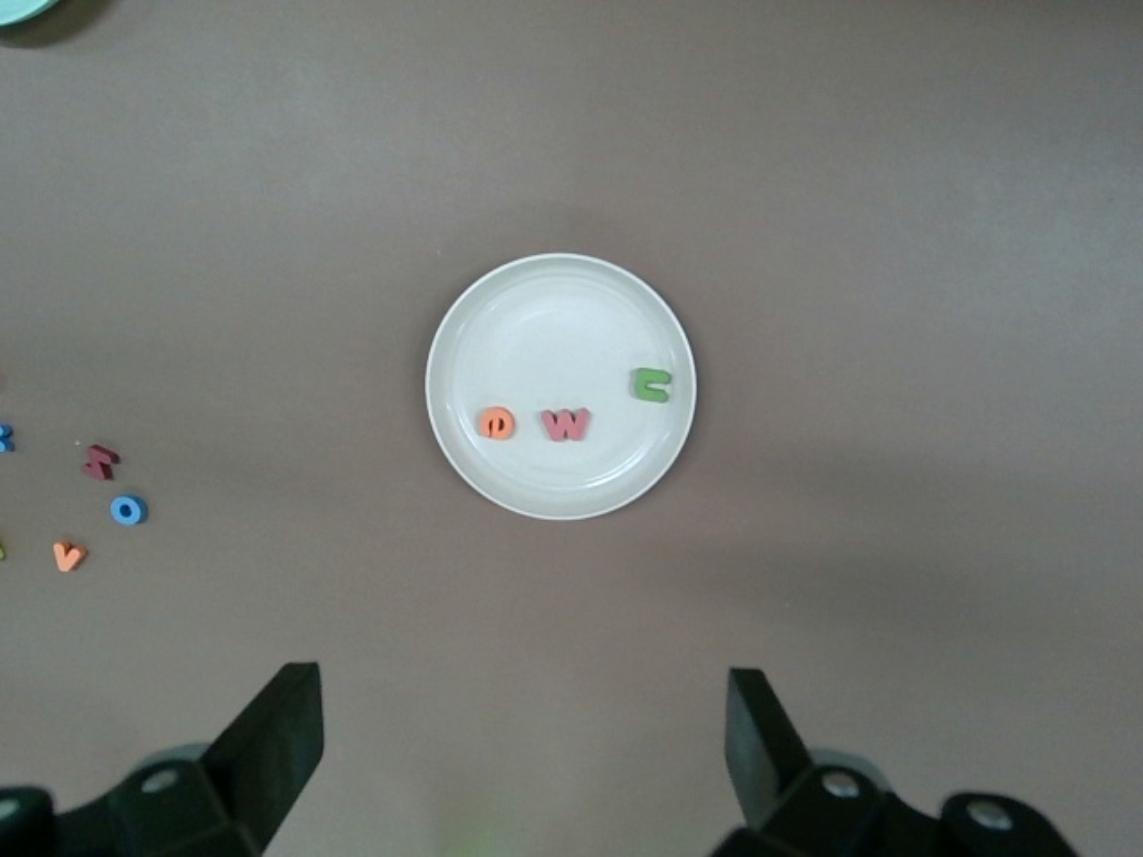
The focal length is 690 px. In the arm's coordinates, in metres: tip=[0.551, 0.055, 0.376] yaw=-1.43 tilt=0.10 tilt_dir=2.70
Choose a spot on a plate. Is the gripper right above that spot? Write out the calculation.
Plate: pixel (561, 384)
Where the gripper would land: (585, 411)
Error right in the picture ≈ -0.018 m
Error up in the picture ≈ 0.020 m
Picture right, in the arm's axes = (cos(yaw), sin(yaw)) = (cos(-1.43), sin(-1.43)) = (0.140, -0.990)
Picture up, in the arm's axes = (-sin(yaw), cos(yaw)) = (0.990, 0.140)
Move = error right × picture right + error up × picture up = -0.018 × (0.140, -0.990) + 0.020 × (0.990, 0.140) = (0.017, 0.021) m
Target = tip + move = (0.551, 0.055) + (0.017, 0.021) = (0.568, 0.076) m
Distance to move = √(0.017² + 0.021²) = 0.027 m
Lined up (within 0.02 m)? 0.027 ≥ 0.02, so no
